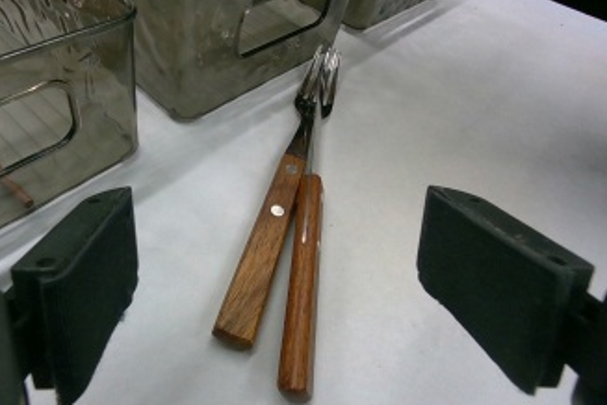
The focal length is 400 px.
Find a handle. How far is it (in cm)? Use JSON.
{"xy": [240, 316], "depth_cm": 15.2}
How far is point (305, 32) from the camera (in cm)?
25.8
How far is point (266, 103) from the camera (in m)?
0.25
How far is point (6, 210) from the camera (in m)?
0.16
